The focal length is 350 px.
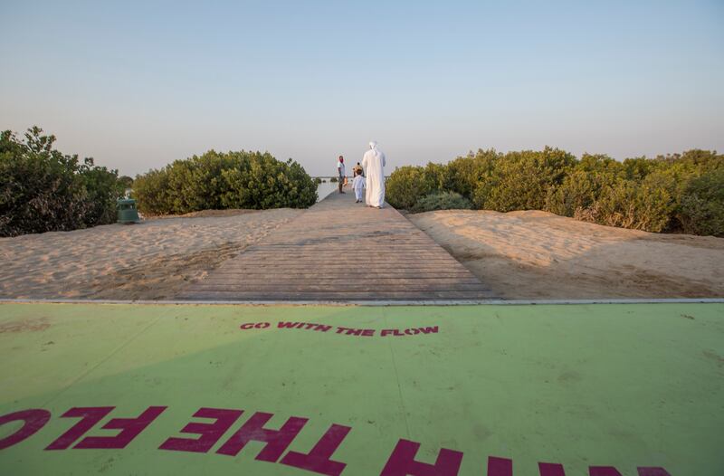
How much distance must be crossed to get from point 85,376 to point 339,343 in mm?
1491

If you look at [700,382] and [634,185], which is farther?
[634,185]

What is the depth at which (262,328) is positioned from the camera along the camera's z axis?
2635mm

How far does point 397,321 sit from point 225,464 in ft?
5.25

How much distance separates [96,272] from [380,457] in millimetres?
5841

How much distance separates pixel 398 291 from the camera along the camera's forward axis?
12.1 feet

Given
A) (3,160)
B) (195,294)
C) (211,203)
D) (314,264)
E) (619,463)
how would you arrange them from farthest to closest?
(211,203)
(3,160)
(314,264)
(195,294)
(619,463)

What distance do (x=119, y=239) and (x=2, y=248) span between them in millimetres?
1908

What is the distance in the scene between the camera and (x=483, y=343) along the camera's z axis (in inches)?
93.5

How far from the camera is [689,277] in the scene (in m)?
5.23

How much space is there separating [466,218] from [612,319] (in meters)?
7.50

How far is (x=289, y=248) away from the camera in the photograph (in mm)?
5574

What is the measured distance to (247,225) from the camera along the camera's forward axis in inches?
403

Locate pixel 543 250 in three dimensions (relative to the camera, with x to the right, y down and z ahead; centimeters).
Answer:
(341, 23, 657)

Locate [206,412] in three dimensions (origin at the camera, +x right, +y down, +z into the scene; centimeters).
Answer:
(-76, 85, 170)

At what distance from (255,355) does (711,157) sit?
85.0 ft

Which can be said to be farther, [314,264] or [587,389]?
[314,264]

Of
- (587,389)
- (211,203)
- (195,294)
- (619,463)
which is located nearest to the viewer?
(619,463)

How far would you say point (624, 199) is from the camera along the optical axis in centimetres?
927

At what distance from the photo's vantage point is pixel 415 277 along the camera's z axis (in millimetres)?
4098

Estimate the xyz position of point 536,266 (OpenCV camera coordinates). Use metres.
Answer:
(2.87, 0.47, 5.76)

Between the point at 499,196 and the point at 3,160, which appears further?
the point at 499,196

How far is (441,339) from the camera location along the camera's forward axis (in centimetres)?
243
